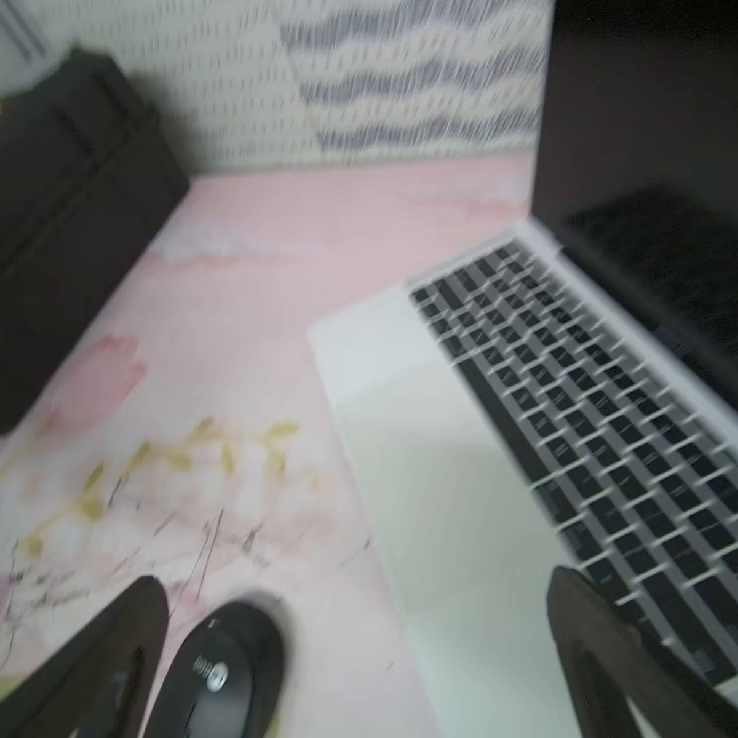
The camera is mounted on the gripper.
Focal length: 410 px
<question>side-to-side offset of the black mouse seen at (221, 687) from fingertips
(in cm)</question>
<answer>6.9 cm left.</answer>
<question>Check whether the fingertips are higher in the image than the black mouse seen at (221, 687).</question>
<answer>Yes.</answer>
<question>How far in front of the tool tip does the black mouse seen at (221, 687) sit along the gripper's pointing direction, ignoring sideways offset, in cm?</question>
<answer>5.7 cm.</answer>
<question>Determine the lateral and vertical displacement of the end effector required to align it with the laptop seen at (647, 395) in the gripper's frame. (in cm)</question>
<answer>17.6 cm right / 4.0 cm down.</answer>
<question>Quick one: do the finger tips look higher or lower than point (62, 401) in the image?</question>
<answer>Lower.</answer>
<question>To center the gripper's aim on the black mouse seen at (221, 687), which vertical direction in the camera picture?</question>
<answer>Down.</answer>
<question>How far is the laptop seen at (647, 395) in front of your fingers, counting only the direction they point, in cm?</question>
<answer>15.3 cm.</answer>
